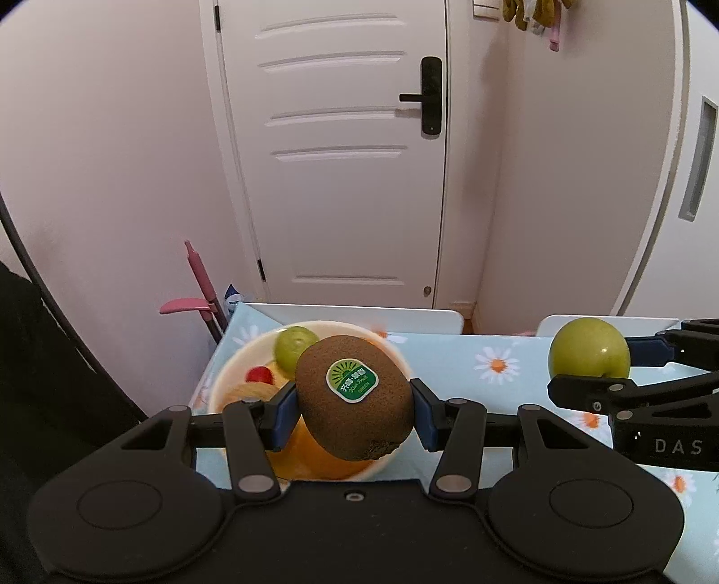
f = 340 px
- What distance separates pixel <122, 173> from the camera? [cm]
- Pixel <122, 173> sits 63.9 centimetres from the camera.
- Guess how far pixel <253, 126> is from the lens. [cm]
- Pixel <253, 126> sits 105.0 centimetres from the camera.
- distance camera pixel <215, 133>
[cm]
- From the viewpoint of this photo, pixel <215, 133> is 104.4 centimetres away.
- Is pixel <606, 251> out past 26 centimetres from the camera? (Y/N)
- Y
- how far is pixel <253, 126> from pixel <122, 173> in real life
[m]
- Going straight from pixel <122, 173> to pixel <253, 126> covers 0.567 metres.
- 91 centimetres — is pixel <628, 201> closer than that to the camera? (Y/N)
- Y
